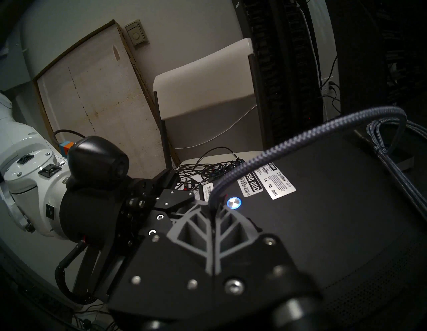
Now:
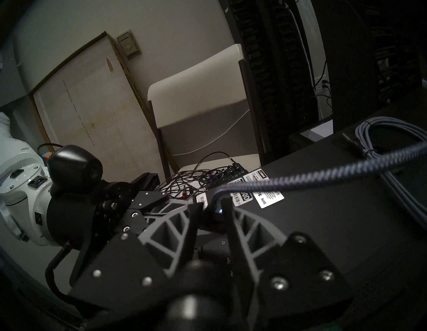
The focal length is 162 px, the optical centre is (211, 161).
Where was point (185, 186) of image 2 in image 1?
[187, 179]
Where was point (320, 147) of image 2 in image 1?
[331, 142]
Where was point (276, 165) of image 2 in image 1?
[287, 159]
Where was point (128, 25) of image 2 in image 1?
[136, 15]
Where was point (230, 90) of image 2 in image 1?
[238, 84]
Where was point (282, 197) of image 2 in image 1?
[294, 189]
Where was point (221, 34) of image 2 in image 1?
[230, 29]
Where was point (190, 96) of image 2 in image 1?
[197, 89]
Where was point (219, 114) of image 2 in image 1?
[224, 109]
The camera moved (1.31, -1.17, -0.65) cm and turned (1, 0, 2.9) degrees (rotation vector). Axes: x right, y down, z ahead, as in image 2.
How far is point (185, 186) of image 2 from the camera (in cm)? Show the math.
Match in image 1: (187, 179)
Lens distortion: small
Without the rotation = (187, 179) rotated by (-1, 0, -2.9) degrees = (188, 183)
Parallax in x = 188 - 185 = 3 px, too small to triangulate
Estimated depth ~ 64.8 cm
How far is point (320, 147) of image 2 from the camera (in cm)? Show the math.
Match in image 1: (331, 142)
Lens distortion: too large to triangulate
Estimated depth ~ 23.0 cm
